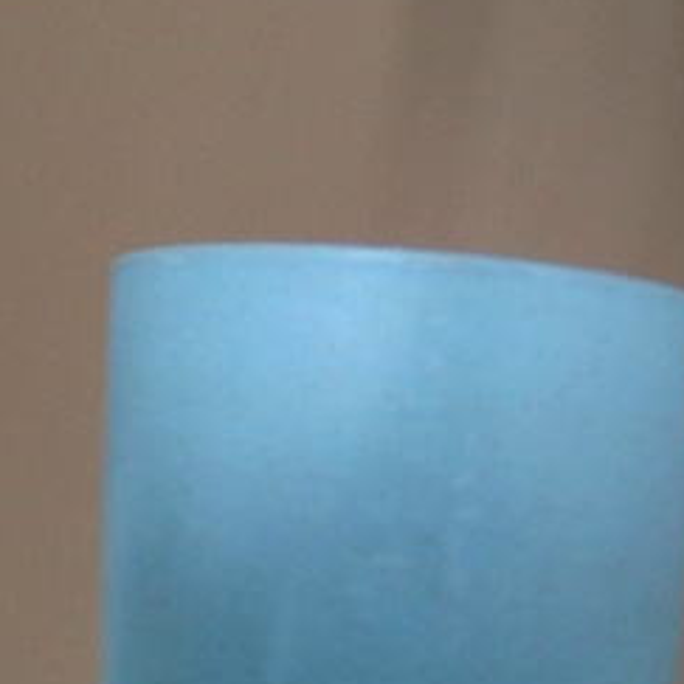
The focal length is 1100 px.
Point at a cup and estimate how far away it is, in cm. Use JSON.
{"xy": [401, 474], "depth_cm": 11.3}
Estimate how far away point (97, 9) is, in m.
0.475
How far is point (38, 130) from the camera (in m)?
0.493
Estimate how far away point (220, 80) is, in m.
0.471
